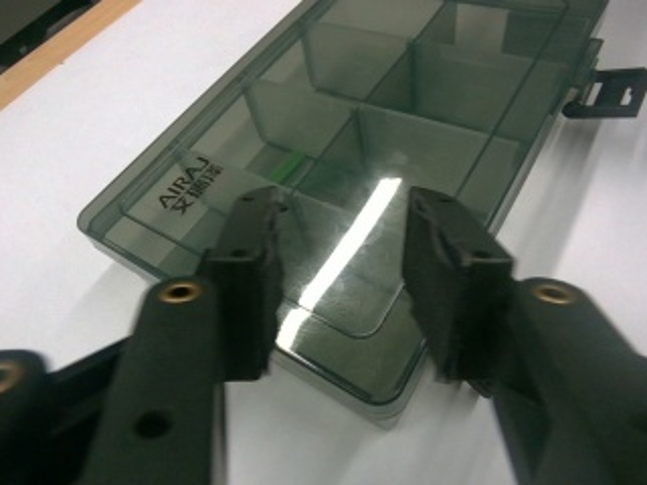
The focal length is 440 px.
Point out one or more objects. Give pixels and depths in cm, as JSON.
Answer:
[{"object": "box", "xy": [360, 130], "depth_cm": 18.2}]

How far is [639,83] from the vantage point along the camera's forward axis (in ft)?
0.563

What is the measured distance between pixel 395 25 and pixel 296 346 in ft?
0.571

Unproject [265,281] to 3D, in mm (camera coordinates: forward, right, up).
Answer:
(84, -11, -8)

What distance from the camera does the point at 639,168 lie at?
0.188 meters

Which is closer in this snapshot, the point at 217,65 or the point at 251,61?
the point at 251,61

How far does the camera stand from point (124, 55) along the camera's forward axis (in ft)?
1.063

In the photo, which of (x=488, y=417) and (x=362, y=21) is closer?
(x=488, y=417)

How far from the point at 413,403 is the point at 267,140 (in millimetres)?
145

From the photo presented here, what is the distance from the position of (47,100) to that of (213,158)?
217mm

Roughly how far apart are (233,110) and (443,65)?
98 mm

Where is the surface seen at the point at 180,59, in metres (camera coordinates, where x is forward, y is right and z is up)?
(0.306, -0.101, 0.129)

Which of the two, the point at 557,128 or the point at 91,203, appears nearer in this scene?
the point at 91,203

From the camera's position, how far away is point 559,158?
0.653 ft

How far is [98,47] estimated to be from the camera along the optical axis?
340 mm

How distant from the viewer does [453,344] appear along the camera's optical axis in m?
0.084

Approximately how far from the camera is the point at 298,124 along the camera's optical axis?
206 mm

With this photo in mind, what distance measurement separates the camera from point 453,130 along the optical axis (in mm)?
160
